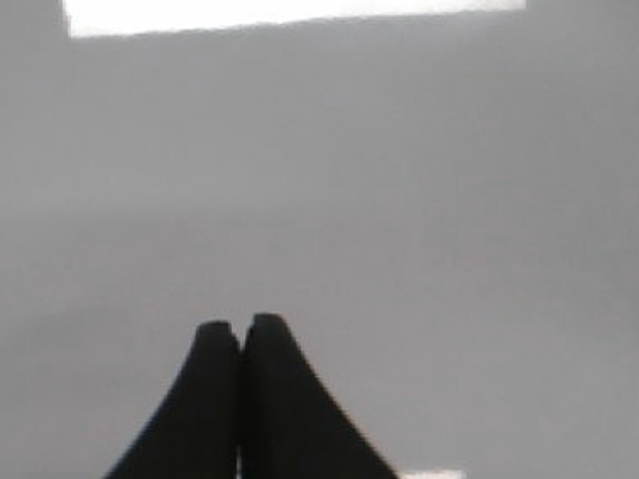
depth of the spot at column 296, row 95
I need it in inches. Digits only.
7.6

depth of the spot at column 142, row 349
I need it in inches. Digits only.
7.3

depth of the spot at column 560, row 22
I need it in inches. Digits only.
7.9

